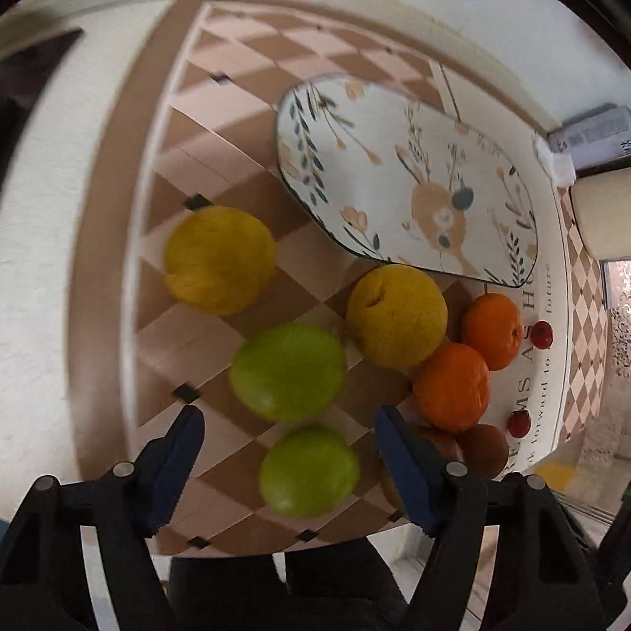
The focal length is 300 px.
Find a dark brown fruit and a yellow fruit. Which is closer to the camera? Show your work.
Dark brown fruit: at (484, 445), depth ≈ 18.6 cm
Yellow fruit: at (219, 255), depth ≈ 12.4 cm
Compare the depths: 12.4 < 18.6
Closer: yellow fruit
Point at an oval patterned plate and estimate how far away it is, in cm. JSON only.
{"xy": [400, 182], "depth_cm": 20.0}
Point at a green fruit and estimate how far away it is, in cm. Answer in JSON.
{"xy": [308, 472], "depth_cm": 14.6}
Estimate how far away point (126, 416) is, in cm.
16.5
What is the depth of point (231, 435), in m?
0.182
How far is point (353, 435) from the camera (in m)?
0.203
